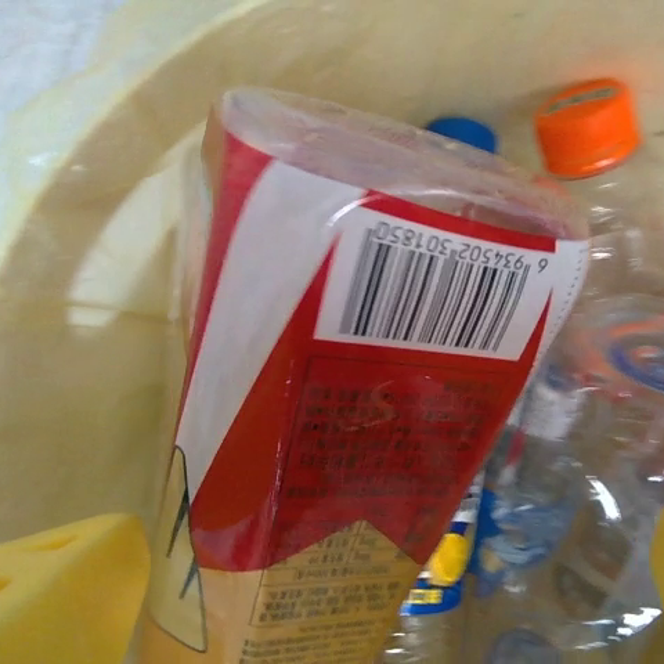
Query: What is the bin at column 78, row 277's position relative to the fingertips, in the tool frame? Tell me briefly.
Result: To get to the bin at column 78, row 277: 3.3in to the left, 0.9in up and 2.7in forward.
